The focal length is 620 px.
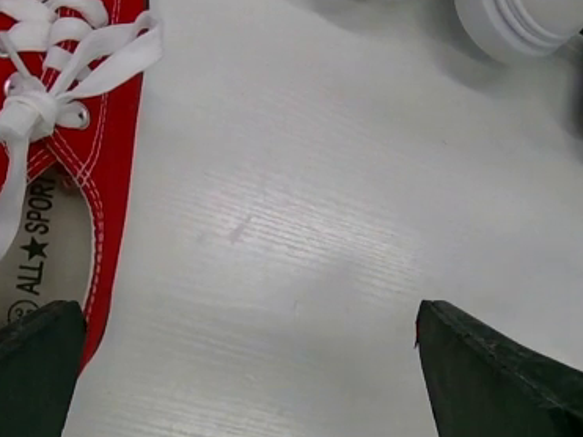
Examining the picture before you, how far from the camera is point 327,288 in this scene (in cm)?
32.9

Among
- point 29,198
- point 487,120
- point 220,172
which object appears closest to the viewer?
point 29,198

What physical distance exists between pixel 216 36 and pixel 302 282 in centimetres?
13.1

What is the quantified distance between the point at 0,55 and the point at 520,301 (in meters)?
0.315

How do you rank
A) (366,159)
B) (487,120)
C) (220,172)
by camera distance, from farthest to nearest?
1. (487,120)
2. (366,159)
3. (220,172)

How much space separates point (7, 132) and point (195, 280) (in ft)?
0.461

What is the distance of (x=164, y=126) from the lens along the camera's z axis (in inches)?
11.59

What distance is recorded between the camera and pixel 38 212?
0.254 m

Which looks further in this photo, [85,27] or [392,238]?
[392,238]

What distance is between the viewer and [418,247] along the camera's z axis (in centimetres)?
35.2

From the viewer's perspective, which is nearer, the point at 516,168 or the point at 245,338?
the point at 245,338

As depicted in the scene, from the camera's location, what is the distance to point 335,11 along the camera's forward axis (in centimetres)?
33.1

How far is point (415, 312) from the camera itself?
0.351 m

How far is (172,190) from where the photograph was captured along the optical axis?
0.296 metres

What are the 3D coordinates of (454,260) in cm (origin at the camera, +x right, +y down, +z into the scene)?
(9.5, 2.5, 36.2)

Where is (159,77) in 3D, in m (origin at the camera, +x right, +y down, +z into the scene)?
(-0.063, -0.067, 0.293)

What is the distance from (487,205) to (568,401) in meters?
0.300

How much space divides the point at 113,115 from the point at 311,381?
0.572 ft

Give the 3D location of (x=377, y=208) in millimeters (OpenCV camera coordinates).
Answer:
(47, -5, 342)

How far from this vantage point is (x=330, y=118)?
0.330 metres

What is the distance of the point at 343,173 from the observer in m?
0.333

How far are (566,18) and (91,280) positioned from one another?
235 millimetres

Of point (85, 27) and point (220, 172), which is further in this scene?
point (220, 172)
